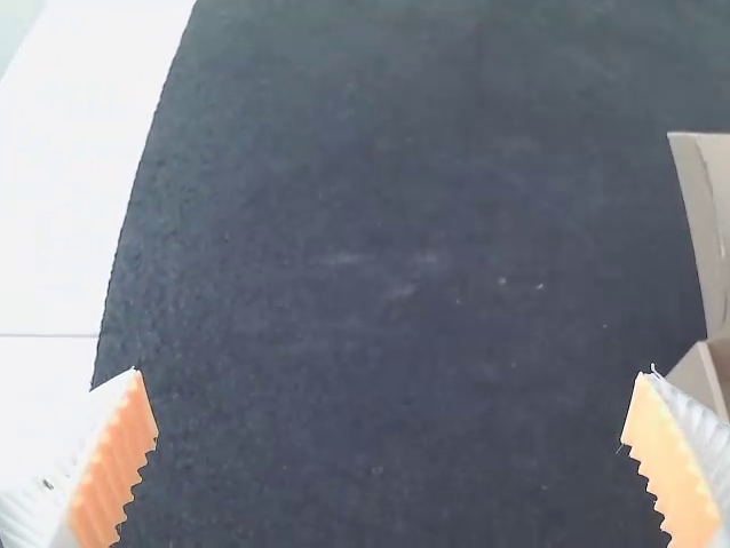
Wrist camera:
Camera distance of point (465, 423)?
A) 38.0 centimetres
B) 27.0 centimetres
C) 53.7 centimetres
A
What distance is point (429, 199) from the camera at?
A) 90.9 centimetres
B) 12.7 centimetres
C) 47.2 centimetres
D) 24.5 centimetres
C
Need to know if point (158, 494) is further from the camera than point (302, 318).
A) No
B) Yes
A
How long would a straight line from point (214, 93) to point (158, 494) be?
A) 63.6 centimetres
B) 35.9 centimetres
B
